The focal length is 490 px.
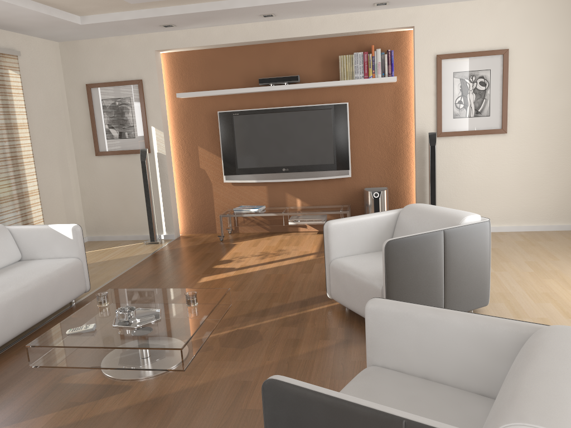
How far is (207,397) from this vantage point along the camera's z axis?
2622 mm

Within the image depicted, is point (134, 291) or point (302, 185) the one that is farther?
point (302, 185)

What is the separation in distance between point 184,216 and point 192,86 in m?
1.66

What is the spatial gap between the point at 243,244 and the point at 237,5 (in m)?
2.58

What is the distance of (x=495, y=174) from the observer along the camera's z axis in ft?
18.1

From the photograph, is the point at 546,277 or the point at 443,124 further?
the point at 443,124

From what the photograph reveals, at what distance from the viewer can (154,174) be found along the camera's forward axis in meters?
6.19

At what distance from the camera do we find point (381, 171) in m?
5.96

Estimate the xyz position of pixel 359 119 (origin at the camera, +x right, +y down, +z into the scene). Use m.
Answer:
(0.88, -1.12, 5.88)

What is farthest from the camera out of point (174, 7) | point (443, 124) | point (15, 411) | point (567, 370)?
point (443, 124)

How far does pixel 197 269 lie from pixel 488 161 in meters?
3.39

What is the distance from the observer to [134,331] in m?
2.79

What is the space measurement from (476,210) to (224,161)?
304cm

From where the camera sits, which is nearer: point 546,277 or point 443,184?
point 546,277

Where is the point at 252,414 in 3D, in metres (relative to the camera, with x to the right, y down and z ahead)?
(-0.16, 0.99, 2.44)

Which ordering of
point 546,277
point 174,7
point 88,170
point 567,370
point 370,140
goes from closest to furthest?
1. point 567,370
2. point 546,277
3. point 174,7
4. point 370,140
5. point 88,170

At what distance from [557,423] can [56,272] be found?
143 inches

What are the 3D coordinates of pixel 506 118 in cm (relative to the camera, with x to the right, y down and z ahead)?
(239, -103, 536)

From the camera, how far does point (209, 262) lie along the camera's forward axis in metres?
5.16

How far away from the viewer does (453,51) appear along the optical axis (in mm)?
5337

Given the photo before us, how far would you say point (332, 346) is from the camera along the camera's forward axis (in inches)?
122

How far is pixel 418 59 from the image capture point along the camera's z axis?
17.7ft

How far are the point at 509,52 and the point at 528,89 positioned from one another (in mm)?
442
